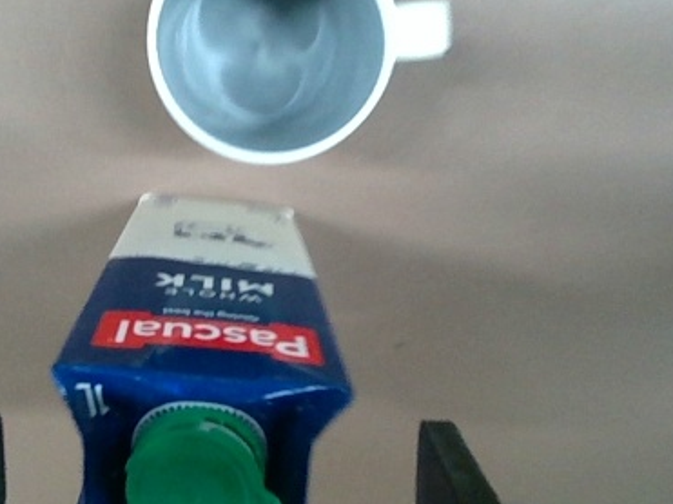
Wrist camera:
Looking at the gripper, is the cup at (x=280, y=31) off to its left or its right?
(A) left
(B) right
B
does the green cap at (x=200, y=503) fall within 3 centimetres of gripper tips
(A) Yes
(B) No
A
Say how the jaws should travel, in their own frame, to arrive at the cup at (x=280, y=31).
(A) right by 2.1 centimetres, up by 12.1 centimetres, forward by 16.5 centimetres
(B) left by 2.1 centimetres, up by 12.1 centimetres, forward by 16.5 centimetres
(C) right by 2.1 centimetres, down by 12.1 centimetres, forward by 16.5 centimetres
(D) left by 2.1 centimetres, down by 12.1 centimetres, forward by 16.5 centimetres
A
